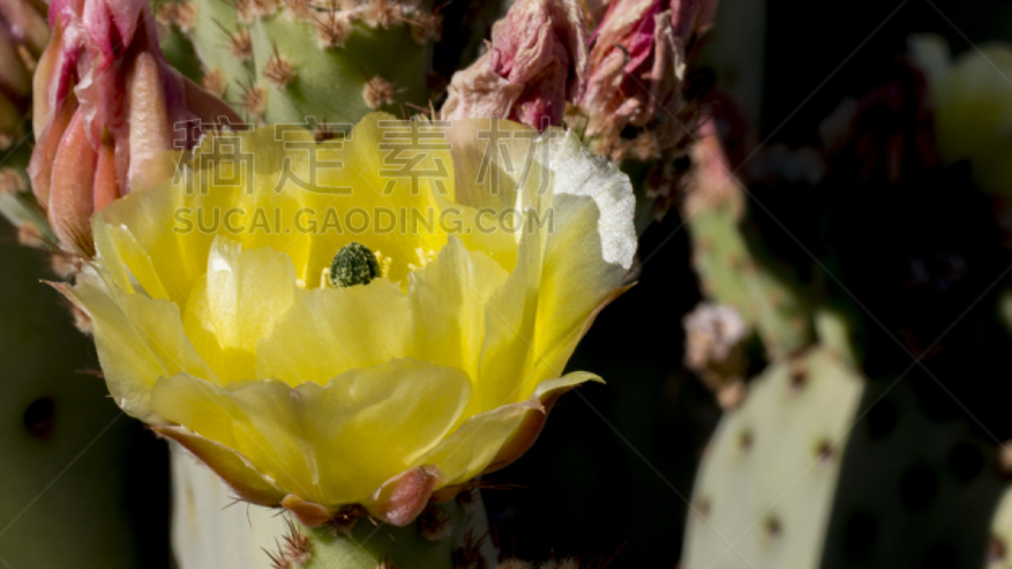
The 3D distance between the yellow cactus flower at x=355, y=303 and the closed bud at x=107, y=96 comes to 50 millimetres.
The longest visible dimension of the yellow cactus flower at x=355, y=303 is 64 millimetres.
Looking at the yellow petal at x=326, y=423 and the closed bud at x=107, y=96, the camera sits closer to the yellow petal.
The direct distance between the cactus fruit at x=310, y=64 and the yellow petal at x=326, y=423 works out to 72 millimetres.
